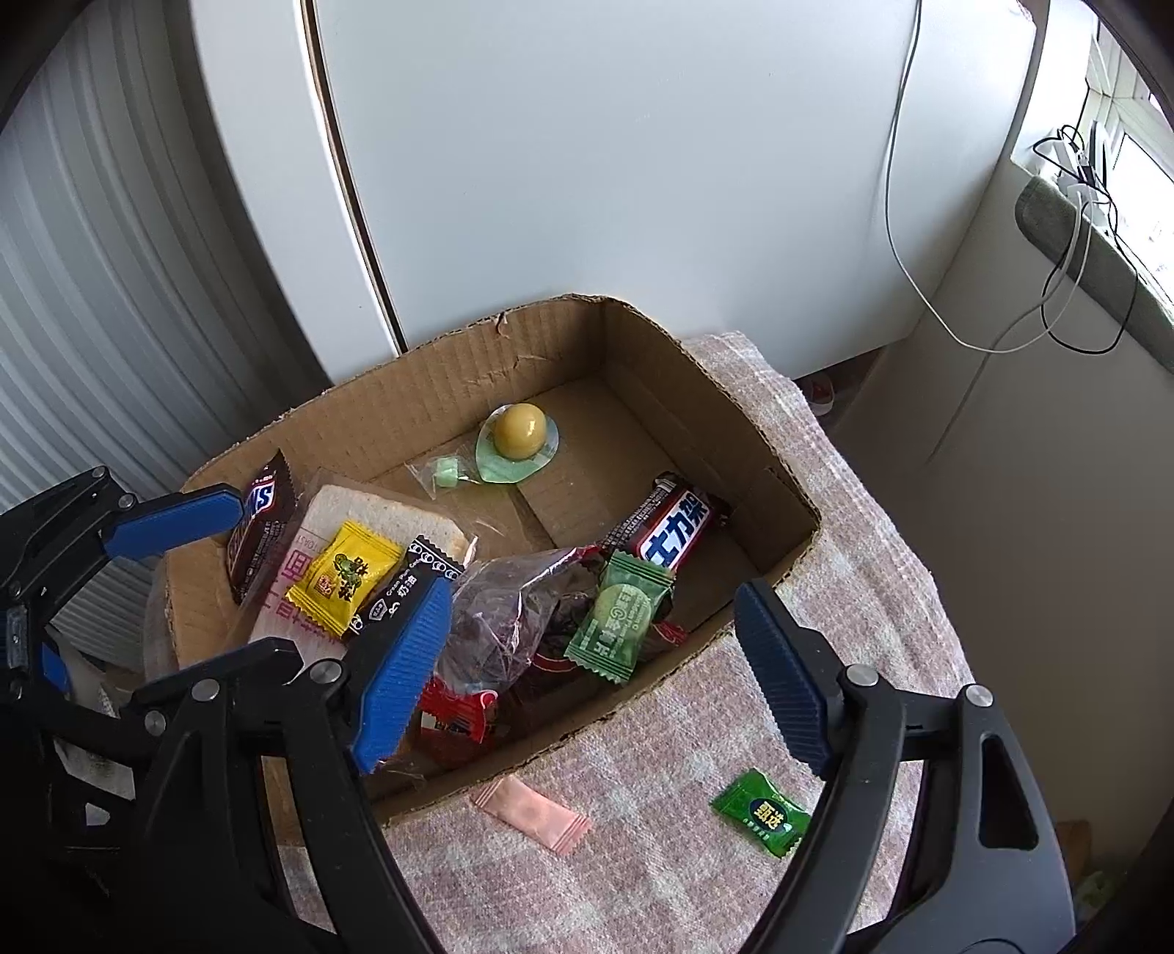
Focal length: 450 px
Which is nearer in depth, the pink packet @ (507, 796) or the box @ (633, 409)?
Closer: the pink packet
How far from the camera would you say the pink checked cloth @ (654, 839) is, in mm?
That's 141 millimeters.
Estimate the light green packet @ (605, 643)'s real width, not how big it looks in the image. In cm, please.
It measures about 2.1 centimeters.
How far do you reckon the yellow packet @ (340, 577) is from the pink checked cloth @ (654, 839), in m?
Approximately 0.169 meters.
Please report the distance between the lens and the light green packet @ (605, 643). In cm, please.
About 15.1 centimeters.
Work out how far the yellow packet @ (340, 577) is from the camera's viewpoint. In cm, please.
Roughly 14.7 centimeters.
